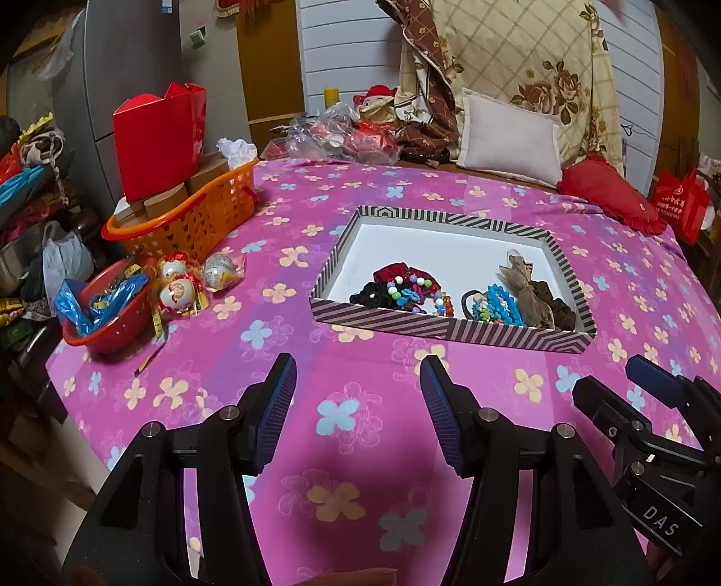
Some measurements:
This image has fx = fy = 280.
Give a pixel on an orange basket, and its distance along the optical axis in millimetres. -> (198, 216), 387 millimeters
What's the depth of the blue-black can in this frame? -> not visible
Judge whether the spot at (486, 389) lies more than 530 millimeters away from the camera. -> no
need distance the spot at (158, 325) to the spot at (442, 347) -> 343 millimeters
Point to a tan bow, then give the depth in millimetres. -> (530, 299), 268 millimeters
